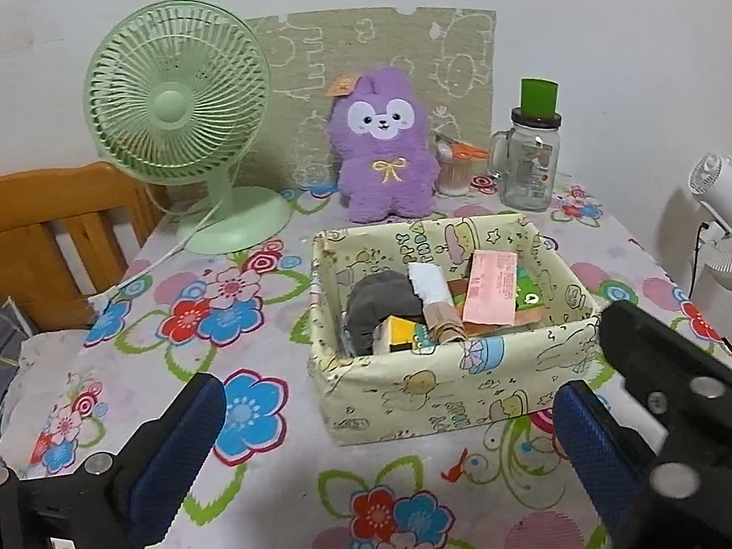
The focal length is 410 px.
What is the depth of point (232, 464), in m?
0.272
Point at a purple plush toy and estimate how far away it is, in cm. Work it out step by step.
Position in the image: (390, 169)
Edge pixels: (337, 153), (426, 139)
Apparent size = √((426 − 337)² + (153 − 139)²) = 90 px
Physical size ≈ 12.4 cm
Depth = focal length × physical size / apparent size = 410 × 12.4 / 90 = 56.5 cm
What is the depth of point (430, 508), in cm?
24.3
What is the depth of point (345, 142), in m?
0.544
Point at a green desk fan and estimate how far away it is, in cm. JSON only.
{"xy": [179, 79], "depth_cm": 34.8}
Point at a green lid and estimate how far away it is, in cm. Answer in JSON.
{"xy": [536, 91], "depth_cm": 49.1}
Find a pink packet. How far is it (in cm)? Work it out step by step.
Position in the image: (491, 284)
Edge pixels: (468, 286), (515, 288)
Apparent size = √((515 − 468)² + (288 − 286)²) = 47 px
Physical size ≈ 3.8 cm
Depth = focal length × physical size / apparent size = 410 × 3.8 / 47 = 33.1 cm
